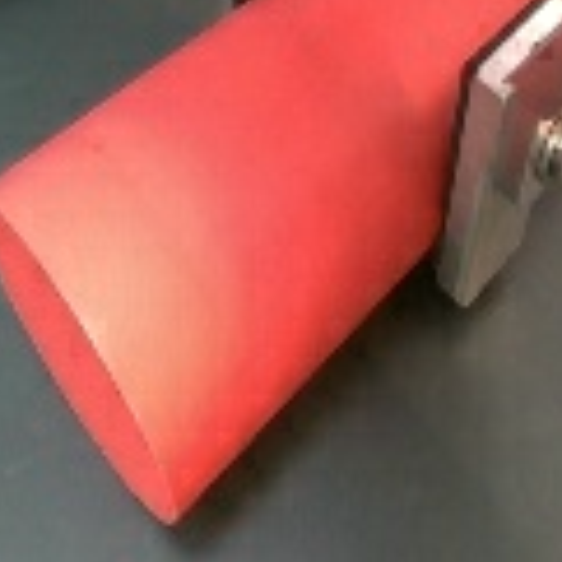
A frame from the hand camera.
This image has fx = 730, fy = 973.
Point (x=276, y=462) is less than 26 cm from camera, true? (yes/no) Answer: yes
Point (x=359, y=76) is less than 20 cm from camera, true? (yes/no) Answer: yes
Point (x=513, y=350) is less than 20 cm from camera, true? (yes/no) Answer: yes
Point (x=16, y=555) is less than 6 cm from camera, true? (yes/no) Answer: no
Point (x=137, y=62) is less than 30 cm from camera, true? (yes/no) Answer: yes
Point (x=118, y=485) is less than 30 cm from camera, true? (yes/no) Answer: yes
